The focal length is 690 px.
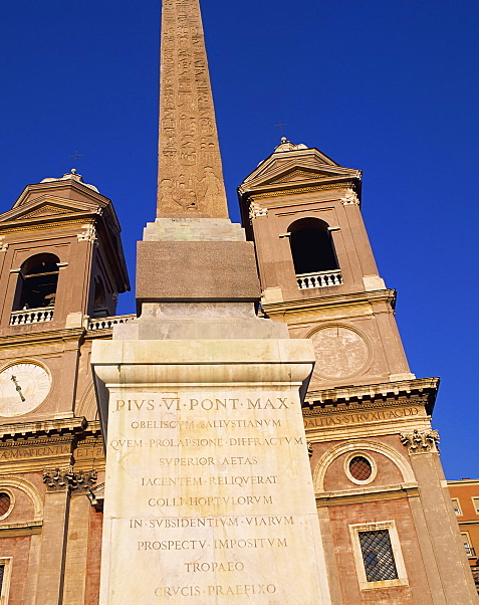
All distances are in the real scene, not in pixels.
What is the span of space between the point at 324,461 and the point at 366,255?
8557mm

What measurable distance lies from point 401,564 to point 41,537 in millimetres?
10395

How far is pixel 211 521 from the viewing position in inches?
196

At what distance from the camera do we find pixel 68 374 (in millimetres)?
23902

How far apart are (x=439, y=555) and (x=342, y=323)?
27.5 ft

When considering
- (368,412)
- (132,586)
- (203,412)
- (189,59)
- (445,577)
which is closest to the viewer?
(132,586)

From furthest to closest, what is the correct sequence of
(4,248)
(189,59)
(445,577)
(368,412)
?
(4,248)
(368,412)
(445,577)
(189,59)

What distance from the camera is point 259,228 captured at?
27690 mm

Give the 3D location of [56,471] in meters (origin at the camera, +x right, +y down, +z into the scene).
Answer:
(-5.77, 5.34, 21.42)

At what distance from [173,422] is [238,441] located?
1.76 feet

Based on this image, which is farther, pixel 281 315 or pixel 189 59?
pixel 281 315

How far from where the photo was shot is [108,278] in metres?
31.6

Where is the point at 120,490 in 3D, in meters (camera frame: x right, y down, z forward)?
(-0.88, 1.39, 5.04)

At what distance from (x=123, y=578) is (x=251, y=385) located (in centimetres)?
183

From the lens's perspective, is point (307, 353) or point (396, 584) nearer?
point (307, 353)

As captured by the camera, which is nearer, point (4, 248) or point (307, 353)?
point (307, 353)

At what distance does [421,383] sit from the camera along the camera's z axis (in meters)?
21.9

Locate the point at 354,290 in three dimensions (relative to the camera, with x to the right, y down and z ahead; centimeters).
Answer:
(412, -40, 2514)

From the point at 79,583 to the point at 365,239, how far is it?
15912mm

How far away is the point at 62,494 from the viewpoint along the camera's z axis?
2081 cm

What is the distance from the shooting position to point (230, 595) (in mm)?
4671

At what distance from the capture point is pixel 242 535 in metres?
4.94

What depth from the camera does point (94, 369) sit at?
5539 millimetres
